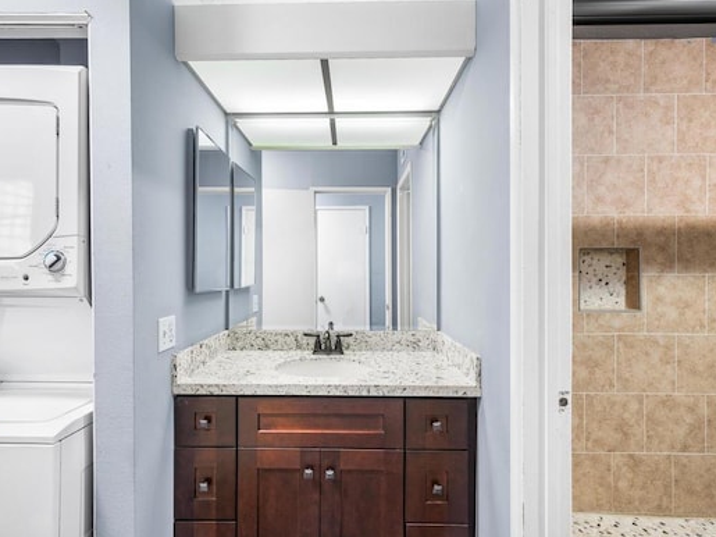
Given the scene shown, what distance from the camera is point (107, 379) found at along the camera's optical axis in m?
1.38

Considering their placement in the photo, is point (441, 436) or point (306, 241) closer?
point (441, 436)

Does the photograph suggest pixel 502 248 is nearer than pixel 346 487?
Yes

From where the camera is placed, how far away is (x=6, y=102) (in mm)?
1324

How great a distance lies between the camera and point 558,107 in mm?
1299

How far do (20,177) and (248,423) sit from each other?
3.60 ft

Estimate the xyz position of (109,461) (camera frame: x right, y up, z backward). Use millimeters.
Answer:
(-768, -594, -1383)

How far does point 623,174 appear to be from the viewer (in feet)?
7.67

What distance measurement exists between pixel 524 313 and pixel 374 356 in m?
1.05

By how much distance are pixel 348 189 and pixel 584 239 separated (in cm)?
123

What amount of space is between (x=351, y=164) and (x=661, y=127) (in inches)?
61.4

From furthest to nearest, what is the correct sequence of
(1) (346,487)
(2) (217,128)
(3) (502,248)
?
(2) (217,128) > (1) (346,487) > (3) (502,248)

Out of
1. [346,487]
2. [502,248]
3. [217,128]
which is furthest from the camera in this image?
[217,128]

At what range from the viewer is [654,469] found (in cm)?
234

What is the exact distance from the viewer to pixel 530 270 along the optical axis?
1.31 m

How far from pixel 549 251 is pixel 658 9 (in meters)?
0.94

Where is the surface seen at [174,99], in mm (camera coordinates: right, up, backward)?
(-689, 633, -1690)

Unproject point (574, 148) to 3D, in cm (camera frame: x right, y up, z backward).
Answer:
(109, 61, -234)

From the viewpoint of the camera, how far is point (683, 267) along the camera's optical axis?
7.66 feet

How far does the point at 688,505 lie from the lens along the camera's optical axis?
2339mm

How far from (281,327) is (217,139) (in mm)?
981

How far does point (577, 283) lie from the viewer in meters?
2.39

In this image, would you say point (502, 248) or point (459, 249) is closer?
point (502, 248)
